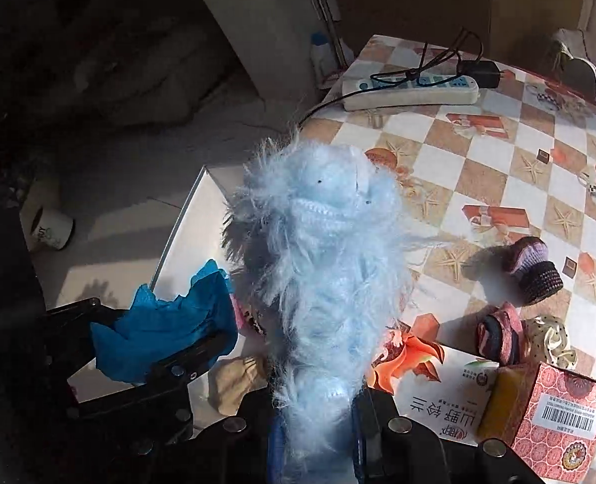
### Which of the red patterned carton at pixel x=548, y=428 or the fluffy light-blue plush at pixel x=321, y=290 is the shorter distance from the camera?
the fluffy light-blue plush

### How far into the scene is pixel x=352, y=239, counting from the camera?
8.1 cm

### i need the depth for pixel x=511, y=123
38.1 cm

